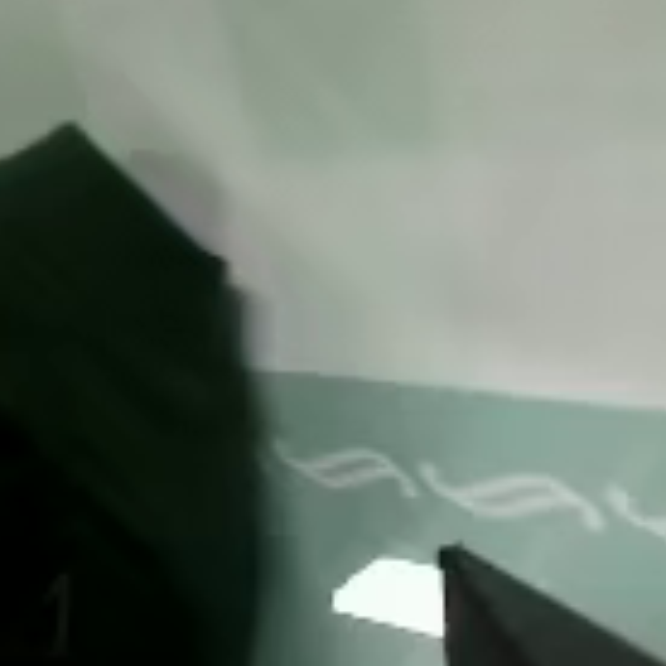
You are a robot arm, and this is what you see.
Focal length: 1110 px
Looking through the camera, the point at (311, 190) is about 20 cm away.
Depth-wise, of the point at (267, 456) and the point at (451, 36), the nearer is the point at (451, 36).
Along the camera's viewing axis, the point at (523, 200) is 17 cm out.
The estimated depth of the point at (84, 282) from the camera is 20 cm.
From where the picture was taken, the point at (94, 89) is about 22 cm away.
